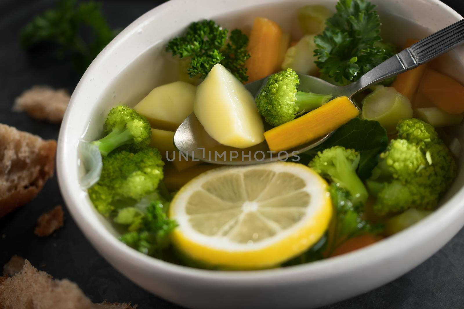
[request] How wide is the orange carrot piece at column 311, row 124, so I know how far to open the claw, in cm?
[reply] roughly 1.0 cm
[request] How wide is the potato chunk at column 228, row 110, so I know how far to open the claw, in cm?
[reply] roughly 2.2 cm
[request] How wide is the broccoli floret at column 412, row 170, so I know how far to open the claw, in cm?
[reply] roughly 3.5 cm
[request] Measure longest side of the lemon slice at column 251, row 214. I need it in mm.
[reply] roughly 54 mm
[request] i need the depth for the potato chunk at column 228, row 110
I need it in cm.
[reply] roughly 24.5 cm
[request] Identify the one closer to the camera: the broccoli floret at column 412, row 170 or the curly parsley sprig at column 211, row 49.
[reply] the broccoli floret
